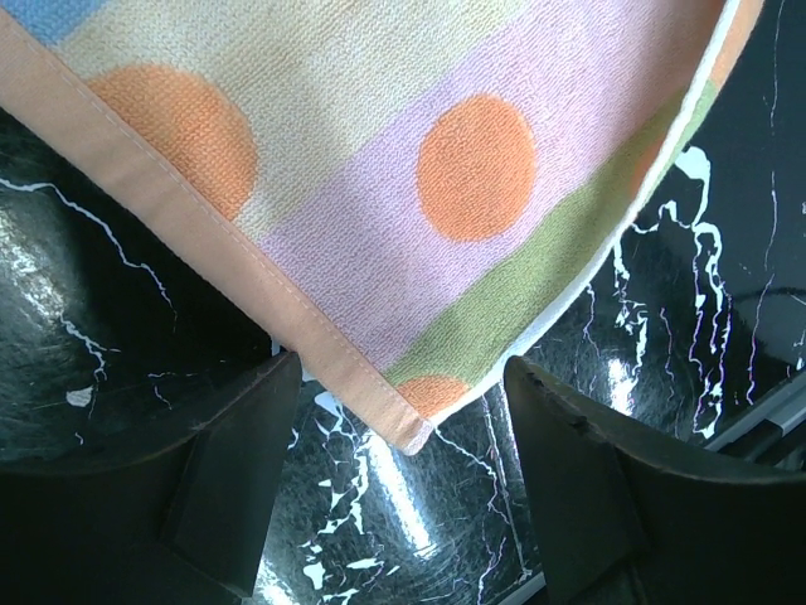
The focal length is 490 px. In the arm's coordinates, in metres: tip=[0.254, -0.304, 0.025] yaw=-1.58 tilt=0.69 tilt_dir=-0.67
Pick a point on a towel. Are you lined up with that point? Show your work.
Towel: at (401, 179)
Spot straight below the gripper: (381, 354)
Gap right in the picture: about 0.006 m
Gap up in the picture: about 0.055 m
Picture right, in the arm's axes = (cos(yaw), sin(yaw)) = (cos(-1.58), sin(-1.58)) = (-0.009, -1.000)
Picture up, in the arm's axes = (-sin(yaw), cos(yaw)) = (1.000, -0.009)
Move = gap right * picture right + gap up * picture up = 0.006 * (-0.009, -1.000) + 0.055 * (1.000, -0.009) = (0.055, -0.006) m
Goal = tip + move = (0.254, -0.304) + (0.055, -0.006) = (0.309, -0.310) m
Distance to move = sqrt(0.055^2 + (-0.006)^2) = 0.055 m
Lined up (within 0.02 m)? 0.055 >= 0.02, so no
